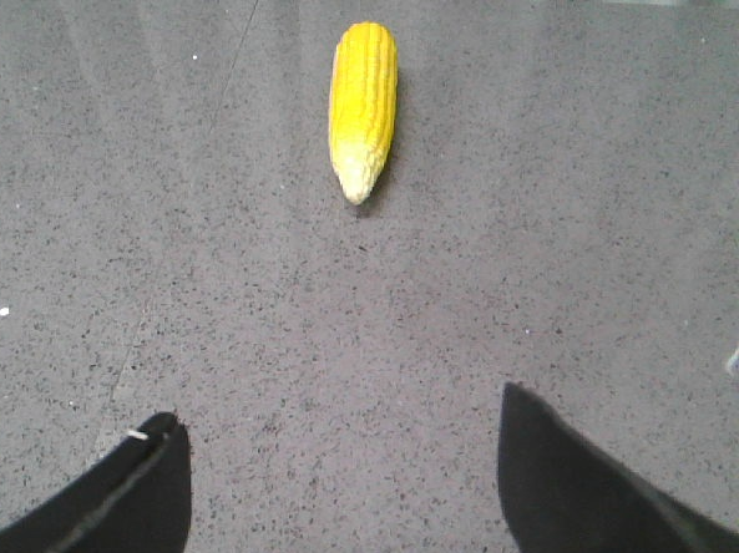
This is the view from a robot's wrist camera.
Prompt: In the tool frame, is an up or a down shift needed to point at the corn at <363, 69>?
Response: up

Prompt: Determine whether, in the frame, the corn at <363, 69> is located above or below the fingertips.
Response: above

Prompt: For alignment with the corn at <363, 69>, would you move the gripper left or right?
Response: right

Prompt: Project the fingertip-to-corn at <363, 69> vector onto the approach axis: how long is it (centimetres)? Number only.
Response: 37.3

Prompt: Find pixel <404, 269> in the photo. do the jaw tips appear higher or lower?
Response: lower

